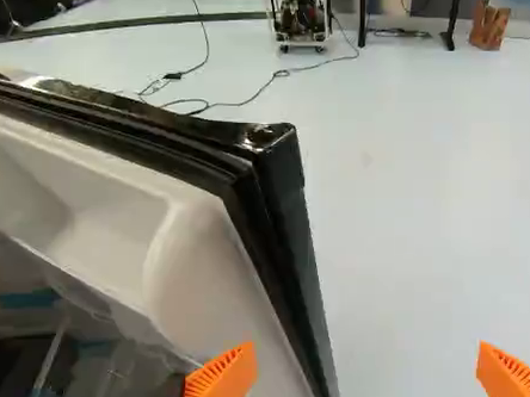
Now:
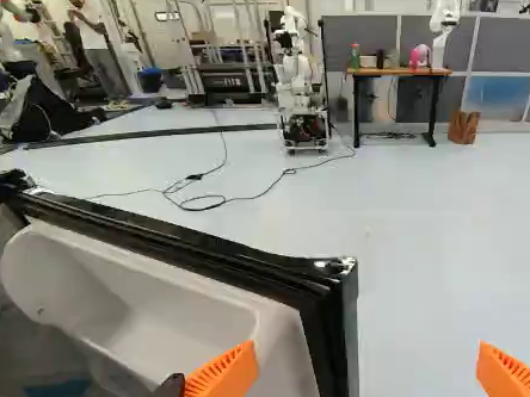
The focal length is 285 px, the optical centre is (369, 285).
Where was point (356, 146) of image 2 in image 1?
[360, 44]
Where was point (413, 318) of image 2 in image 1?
[407, 247]
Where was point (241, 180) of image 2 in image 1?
[226, 82]
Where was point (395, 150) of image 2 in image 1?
[407, 52]
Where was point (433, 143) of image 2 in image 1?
[452, 46]
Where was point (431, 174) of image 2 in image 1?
[445, 85]
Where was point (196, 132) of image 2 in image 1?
[173, 21]
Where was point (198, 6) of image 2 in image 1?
out of view
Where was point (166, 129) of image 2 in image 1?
[140, 17]
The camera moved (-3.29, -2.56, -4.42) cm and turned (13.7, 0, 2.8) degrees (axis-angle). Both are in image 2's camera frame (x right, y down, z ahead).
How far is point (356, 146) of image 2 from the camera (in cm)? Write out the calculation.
In image 1: (360, 44)
Lens distortion: small
With the camera's turn undone = (360, 44) rotated by (-13.7, 0, -2.8) degrees = (353, 143)
Parallax in x = 353 − 356 = -3 px, too small to triangulate
Depth by eye ≈ 333.5 cm
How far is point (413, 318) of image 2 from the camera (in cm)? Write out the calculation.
In image 1: (407, 247)
Lens distortion: small
With the camera's turn undone = (407, 247) rotated by (-13.7, 0, -2.8) degrees = (407, 314)
Parallax in x = 407 − 413 = -6 px, too small to triangulate
Depth by eye ≈ 128.1 cm
